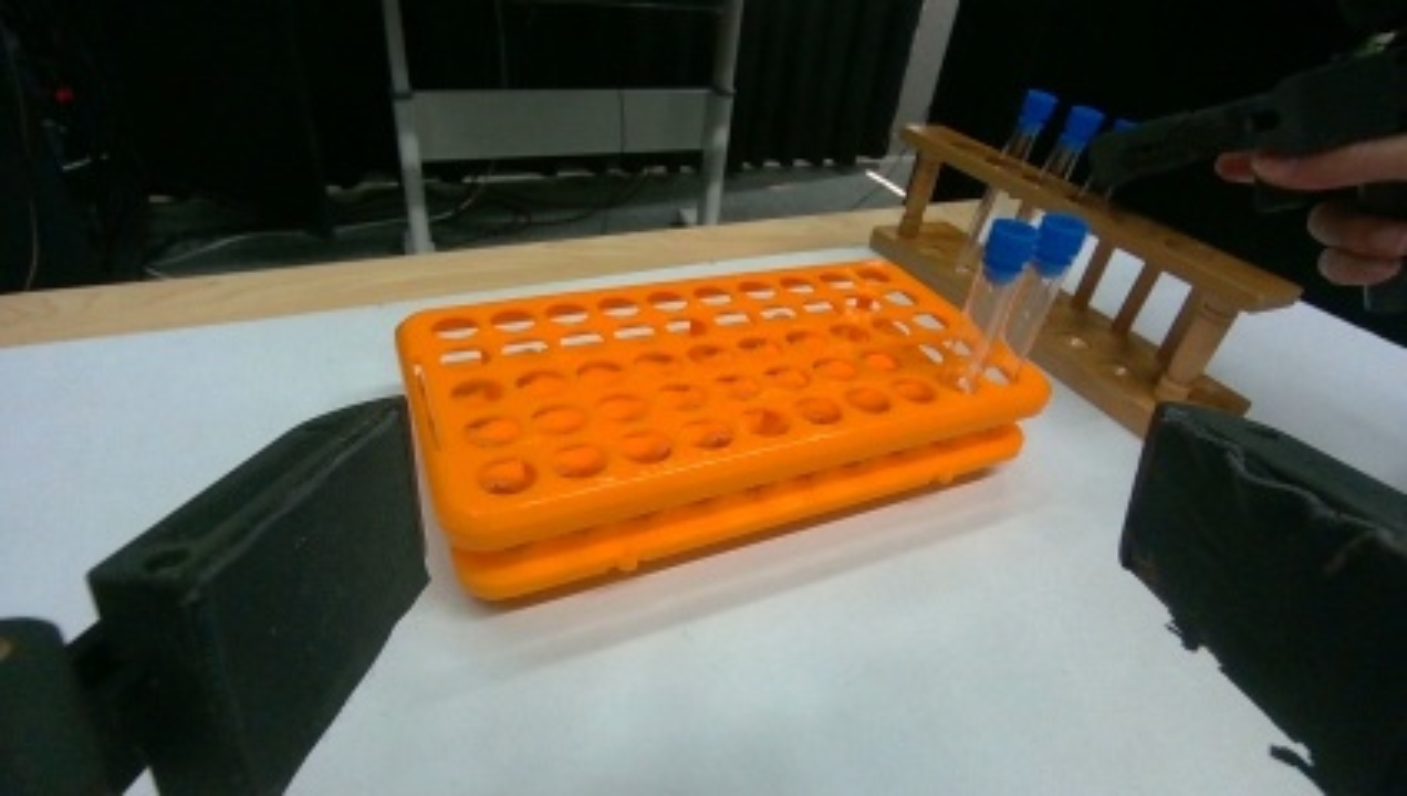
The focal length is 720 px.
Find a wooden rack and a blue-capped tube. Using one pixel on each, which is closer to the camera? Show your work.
Wooden rack: pixel (1126, 373), depth ≈ 38.1 cm
Blue-capped tube: pixel (1010, 250), depth ≈ 24.6 cm
Depths: 24.6 < 38.1
Answer: blue-capped tube
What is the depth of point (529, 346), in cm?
28.0
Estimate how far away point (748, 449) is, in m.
0.241
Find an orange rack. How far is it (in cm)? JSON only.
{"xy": [658, 419], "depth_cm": 24.9}
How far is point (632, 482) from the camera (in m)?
0.224
